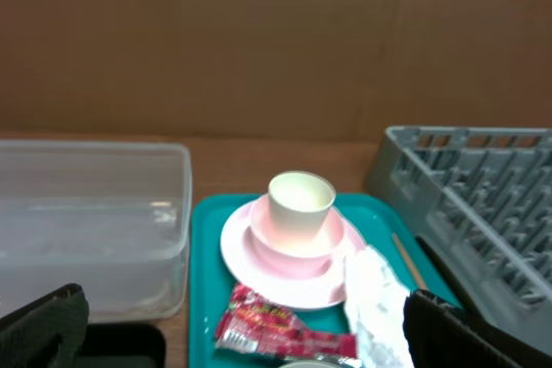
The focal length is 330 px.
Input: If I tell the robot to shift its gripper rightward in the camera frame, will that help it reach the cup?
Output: Yes
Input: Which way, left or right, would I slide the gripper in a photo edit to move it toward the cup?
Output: Right
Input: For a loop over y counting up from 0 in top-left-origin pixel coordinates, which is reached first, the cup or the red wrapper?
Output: The cup
